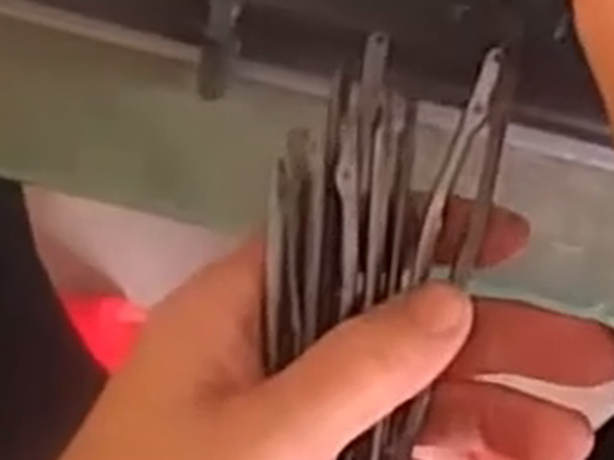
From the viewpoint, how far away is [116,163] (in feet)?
1.214

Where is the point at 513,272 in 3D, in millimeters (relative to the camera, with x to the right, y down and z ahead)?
(57, 13, 383)

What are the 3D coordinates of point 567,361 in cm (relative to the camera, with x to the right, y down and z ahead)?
(5.6, 2.9, 29.7)

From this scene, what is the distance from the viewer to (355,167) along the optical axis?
11.62 inches

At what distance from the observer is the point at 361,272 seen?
0.974 feet

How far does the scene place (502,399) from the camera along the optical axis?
0.293 meters

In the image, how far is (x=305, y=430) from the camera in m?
0.263

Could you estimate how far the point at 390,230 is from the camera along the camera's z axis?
301 mm

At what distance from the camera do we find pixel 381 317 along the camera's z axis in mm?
283

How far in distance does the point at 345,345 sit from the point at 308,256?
0.028 meters

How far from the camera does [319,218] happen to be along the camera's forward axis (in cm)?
29.5

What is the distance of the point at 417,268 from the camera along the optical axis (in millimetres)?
300

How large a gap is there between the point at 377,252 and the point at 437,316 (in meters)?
0.021

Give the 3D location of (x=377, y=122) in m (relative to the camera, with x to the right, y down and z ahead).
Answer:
(0.015, -0.023, 0.297)
